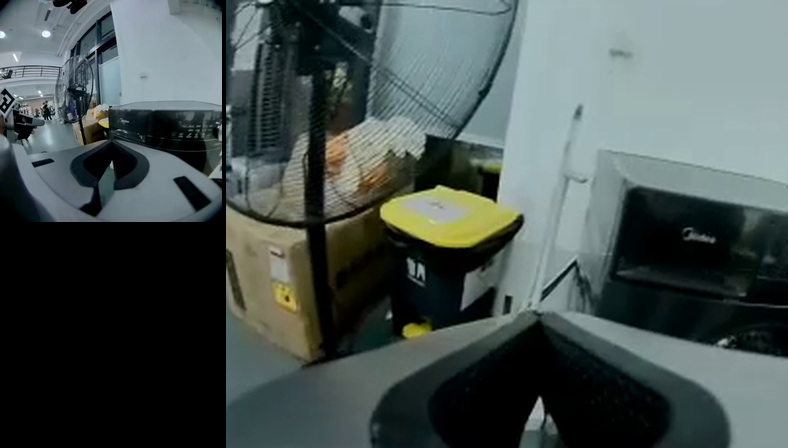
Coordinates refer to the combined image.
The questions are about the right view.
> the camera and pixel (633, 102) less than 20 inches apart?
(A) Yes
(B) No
(B) No
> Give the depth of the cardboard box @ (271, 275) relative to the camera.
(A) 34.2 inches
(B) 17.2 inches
(A) 34.2 inches
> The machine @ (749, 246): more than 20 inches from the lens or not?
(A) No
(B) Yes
(A) No
